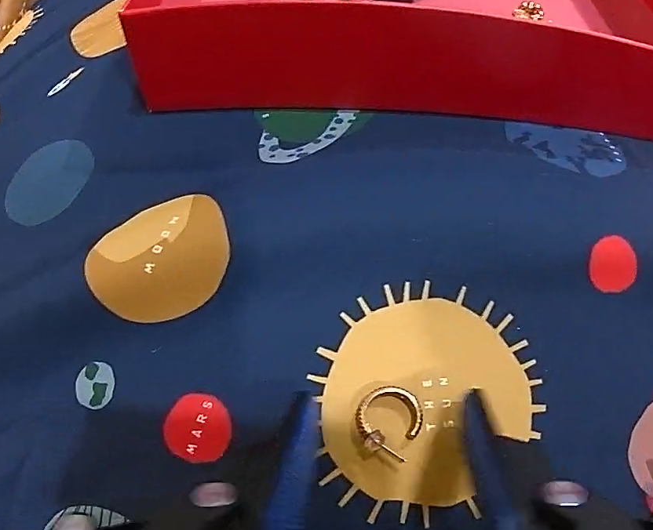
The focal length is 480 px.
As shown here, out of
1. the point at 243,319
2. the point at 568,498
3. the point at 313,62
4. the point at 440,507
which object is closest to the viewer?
the point at 568,498

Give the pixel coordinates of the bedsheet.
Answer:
[387,246]

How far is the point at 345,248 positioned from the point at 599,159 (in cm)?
10.7

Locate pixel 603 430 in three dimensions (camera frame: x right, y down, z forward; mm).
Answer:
(83, 50, 122)

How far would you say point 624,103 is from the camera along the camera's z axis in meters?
0.161

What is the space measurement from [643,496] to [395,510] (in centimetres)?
7.8

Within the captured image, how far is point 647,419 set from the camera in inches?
4.83

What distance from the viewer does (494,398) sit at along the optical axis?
0.423 feet

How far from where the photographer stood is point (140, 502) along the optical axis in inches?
4.45

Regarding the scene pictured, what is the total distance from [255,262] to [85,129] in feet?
0.335

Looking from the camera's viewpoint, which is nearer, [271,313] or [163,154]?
[271,313]

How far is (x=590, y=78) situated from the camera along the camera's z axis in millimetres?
153

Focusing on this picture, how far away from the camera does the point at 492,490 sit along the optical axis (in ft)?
0.266

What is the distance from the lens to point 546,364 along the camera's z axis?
0.437ft

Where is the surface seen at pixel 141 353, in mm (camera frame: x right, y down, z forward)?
(-55, 26, 133)

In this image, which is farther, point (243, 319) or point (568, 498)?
point (243, 319)

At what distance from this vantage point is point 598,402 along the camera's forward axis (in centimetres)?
12.7

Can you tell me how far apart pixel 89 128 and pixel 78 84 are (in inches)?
1.44
